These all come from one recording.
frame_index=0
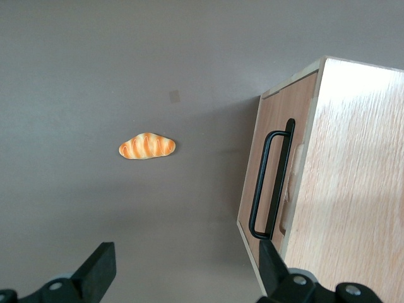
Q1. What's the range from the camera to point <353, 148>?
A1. 29.9 cm

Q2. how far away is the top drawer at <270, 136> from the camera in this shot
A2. 36.0 cm

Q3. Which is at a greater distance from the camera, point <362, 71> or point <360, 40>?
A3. Point <360, 40>

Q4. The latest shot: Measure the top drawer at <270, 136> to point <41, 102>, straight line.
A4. 57.6 cm

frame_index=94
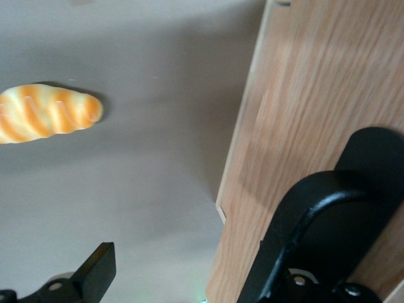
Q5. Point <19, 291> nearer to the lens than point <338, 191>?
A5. No

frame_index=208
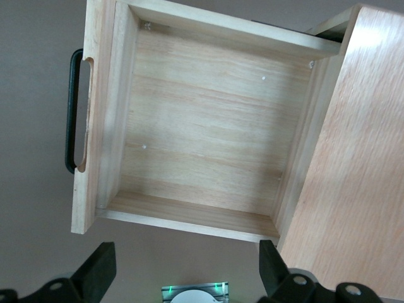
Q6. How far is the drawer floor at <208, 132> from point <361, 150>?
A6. 20.6 cm

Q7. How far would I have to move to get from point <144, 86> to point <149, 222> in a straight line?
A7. 20.1 cm

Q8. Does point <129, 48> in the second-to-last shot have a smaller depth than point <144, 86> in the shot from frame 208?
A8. Yes

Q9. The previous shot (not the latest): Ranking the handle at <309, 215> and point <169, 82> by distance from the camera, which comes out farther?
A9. Point <169, 82>

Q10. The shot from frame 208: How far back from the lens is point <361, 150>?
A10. 27.6 cm

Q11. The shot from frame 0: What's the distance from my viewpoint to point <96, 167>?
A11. 62.6 cm

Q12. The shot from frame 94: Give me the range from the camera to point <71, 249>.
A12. 41.6 cm

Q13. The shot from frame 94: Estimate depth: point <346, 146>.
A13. 10.7 cm

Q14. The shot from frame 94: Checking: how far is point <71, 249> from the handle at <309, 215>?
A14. 44.3 cm

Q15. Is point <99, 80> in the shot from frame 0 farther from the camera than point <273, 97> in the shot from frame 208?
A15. Yes

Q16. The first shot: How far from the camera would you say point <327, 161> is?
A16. 30.0 cm

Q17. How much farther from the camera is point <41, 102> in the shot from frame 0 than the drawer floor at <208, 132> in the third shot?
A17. 22.5 cm

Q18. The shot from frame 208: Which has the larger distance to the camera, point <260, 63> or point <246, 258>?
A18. Point <246, 258>

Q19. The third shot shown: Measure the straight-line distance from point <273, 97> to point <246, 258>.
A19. 49.7 cm

